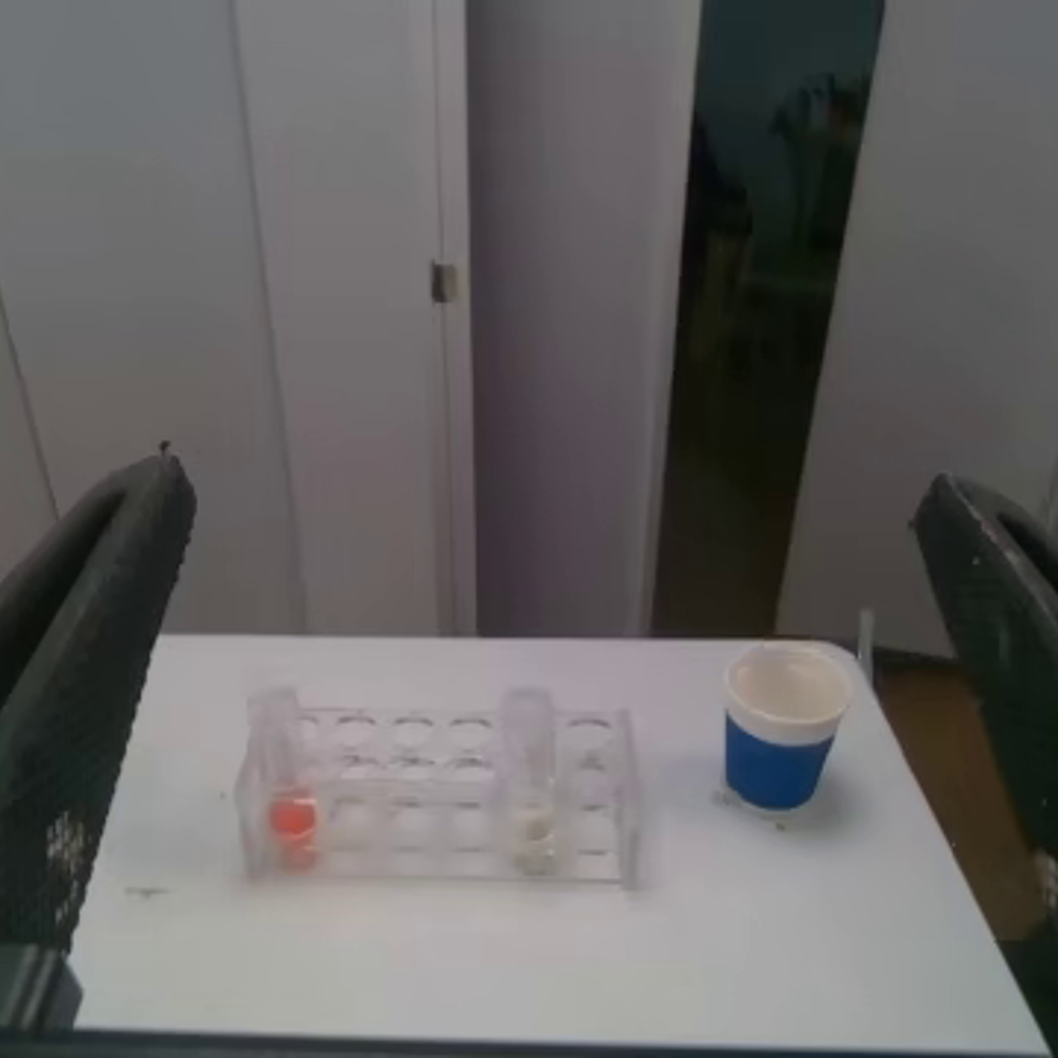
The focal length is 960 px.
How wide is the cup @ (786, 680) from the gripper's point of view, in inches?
2.5in.
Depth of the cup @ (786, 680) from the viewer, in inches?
23.9in.
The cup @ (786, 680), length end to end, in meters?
0.102m.
